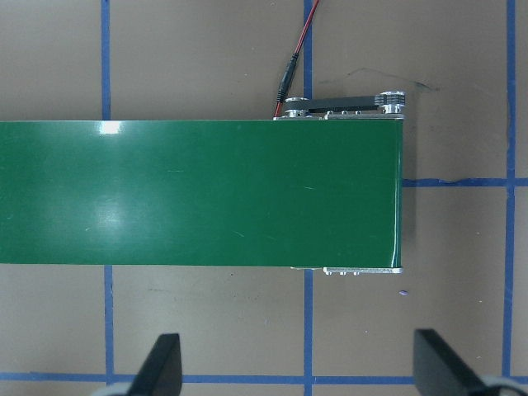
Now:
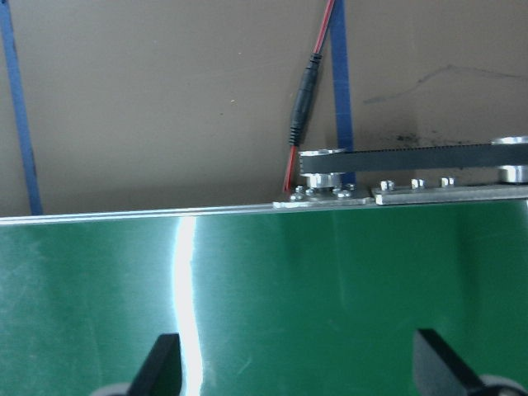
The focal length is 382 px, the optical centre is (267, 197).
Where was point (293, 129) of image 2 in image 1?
[280, 92]
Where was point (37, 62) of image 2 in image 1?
[123, 39]
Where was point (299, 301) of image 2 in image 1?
[283, 170]
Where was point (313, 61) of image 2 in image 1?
[294, 57]
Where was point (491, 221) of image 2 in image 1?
[377, 130]
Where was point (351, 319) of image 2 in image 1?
[310, 180]
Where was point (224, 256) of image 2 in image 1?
[245, 144]
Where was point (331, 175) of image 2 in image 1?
[301, 111]
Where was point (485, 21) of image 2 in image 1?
[381, 47]
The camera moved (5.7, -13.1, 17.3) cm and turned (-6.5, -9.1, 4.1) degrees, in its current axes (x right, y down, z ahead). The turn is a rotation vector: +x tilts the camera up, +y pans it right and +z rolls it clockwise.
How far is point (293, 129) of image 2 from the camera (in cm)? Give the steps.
In image 1: (280, 92)
Lens distortion: small
Corrected for the turn = (280, 92) rotated by (6.5, 9.1, -4.1) degrees = (334, 38)
Parallax in y = 38 − 129 = -91 px
Pixels from centre = 38 − 197 = -159 px
Depth = (focal length × move down − pixels from centre × move ahead) / parallax = (382 × (-13.1) − (-159) × 17.3) / (-91) = (-5004.2 − (-2750.7)) / (-91) = -2253.5 / (-91) = 24.8 cm
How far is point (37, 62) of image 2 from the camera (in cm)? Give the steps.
In image 1: (123, 39)
Lens distortion: small
Corrected for the turn = (123, 39) rotated by (6.5, 9.1, -4.1) degrees = (171, 4)
Parallax in x = 171 − 37 = 134 px
Pixels from centre = 171 − 267 = -96 px
Depth = (focal length × move right − pixels from centre × move ahead) / parallax = (382 × 5.7 − (-96) × 17.3) / 134 = (2177.4 − (-1660.8)) / 134 = 3838.2 / 134 = 28.6 cm
